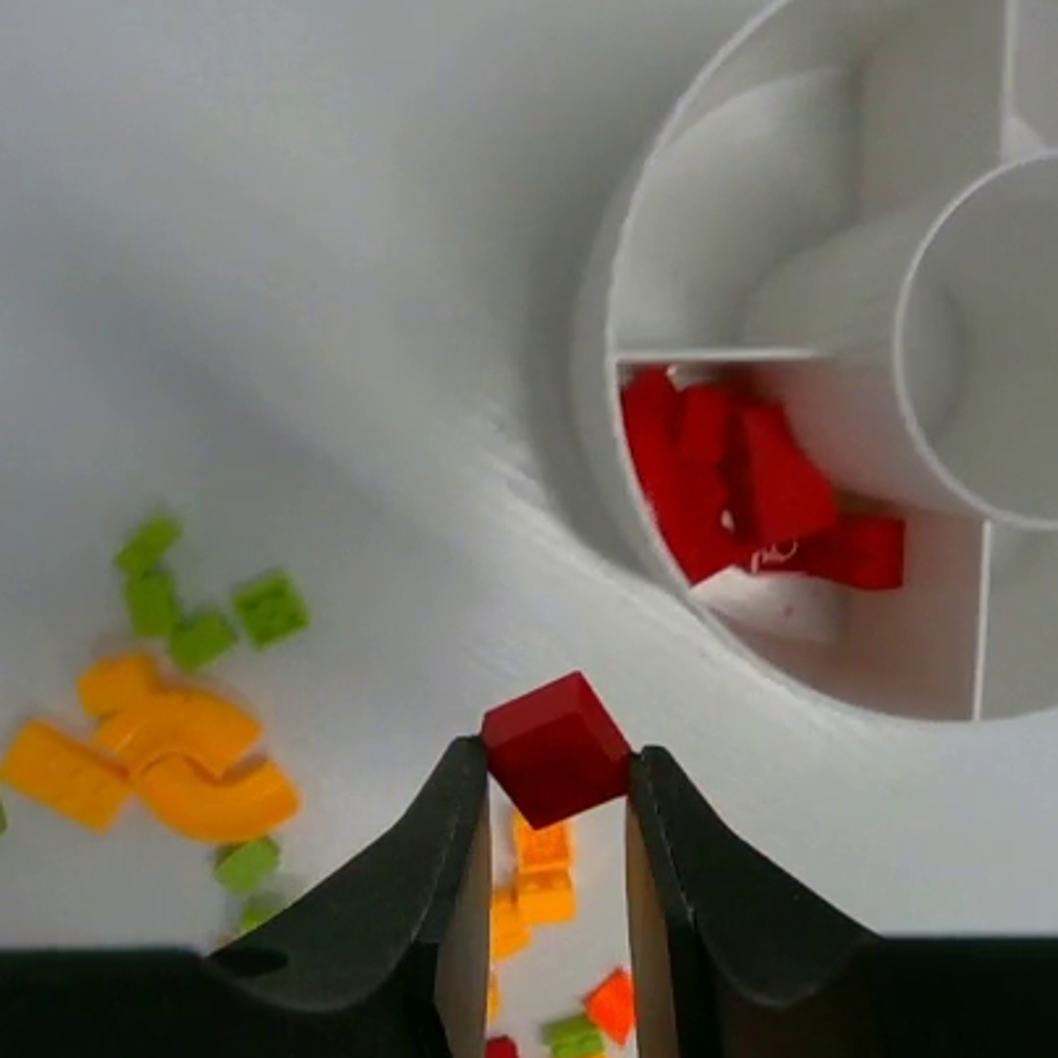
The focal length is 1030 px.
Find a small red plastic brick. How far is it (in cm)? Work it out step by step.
Position in the image: (556, 750)
Edge pixels: (529, 692), (584, 811)
Span in pixels = √((584 − 529)² + (811 − 692)²) = 131 px
Actual span ≈ 1.9 cm
Distance = focal length × actual span ÷ span in pixels = 1030 × 1.9 ÷ 131 = 14.9 cm
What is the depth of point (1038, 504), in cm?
18.7
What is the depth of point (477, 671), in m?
0.287
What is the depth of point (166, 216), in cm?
25.5
